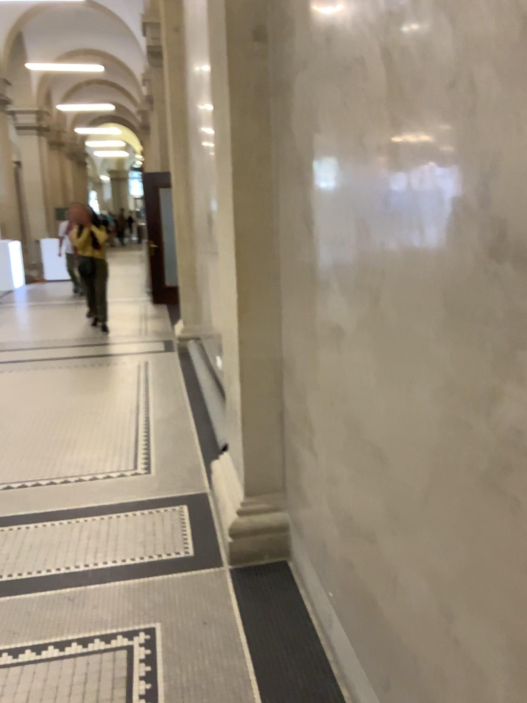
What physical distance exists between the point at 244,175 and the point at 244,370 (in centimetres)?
79

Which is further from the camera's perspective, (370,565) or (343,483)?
(343,483)

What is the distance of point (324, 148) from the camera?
171 centimetres

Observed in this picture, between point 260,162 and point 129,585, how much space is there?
5.97 feet

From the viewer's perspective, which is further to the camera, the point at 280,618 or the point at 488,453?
the point at 280,618

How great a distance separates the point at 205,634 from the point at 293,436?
31.1 inches

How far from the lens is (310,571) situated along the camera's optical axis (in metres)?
2.22

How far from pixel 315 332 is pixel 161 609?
127 cm

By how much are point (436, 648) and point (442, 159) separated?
0.98m

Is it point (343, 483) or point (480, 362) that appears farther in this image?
point (343, 483)

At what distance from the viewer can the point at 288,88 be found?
2072 mm

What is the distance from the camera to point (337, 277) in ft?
5.47

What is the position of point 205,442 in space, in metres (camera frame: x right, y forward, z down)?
(-0.40, 4.01, 0.63)

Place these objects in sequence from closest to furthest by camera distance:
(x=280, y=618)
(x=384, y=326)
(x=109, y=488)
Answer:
(x=384, y=326)
(x=280, y=618)
(x=109, y=488)

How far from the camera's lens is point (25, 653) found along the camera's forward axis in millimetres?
2088

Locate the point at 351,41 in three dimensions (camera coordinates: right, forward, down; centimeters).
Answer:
(21, 144, -75)

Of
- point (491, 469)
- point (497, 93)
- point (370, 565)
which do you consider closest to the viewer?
point (497, 93)

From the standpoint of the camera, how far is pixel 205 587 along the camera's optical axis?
2.42m

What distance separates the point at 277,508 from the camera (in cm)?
267

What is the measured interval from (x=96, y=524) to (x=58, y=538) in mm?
193

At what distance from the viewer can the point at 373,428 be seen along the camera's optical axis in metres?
1.49

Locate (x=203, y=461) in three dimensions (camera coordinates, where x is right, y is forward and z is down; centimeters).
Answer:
(-38, 369, 70)

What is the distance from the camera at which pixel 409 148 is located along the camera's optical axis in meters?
1.17
